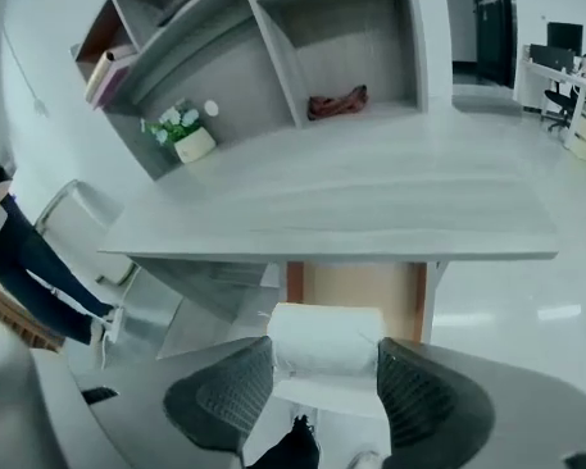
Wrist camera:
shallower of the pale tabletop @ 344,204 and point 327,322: Point 327,322.
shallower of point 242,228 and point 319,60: Point 242,228.
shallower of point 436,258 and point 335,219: Point 436,258.
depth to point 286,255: 190 mm.
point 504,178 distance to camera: 137 mm.
